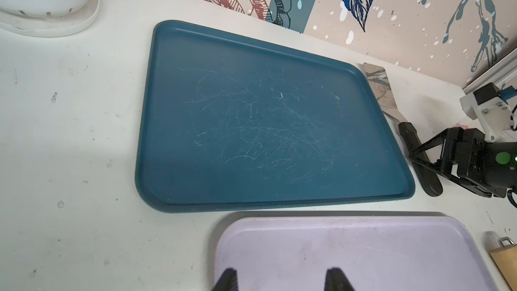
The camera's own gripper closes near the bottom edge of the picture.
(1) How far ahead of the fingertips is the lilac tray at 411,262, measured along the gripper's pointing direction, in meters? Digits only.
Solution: 0.145
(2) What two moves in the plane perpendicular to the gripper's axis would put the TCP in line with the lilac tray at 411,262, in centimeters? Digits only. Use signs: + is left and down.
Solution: (-16.4, 17.9)
